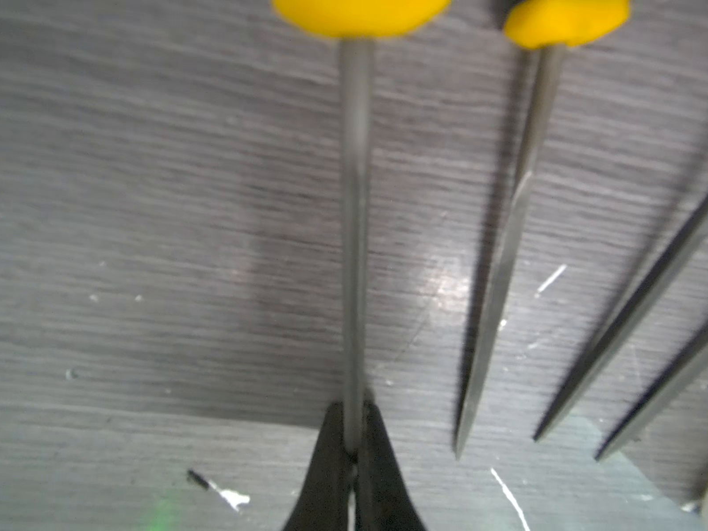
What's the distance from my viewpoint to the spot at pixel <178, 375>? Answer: approximately 0.084 m
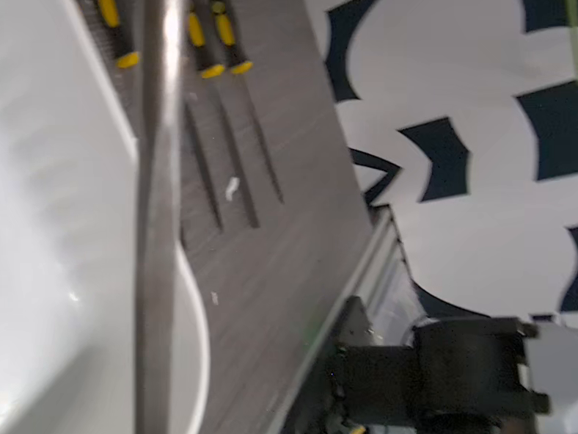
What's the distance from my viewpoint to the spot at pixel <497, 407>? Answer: approximately 0.396 m
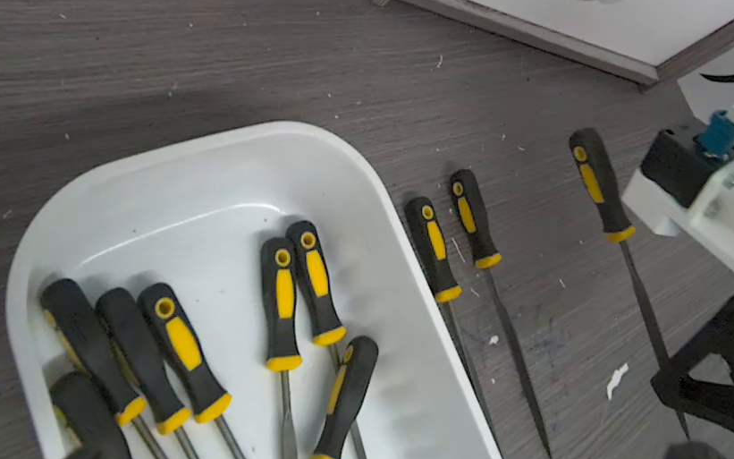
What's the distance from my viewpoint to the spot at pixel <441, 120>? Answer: approximately 0.427 m
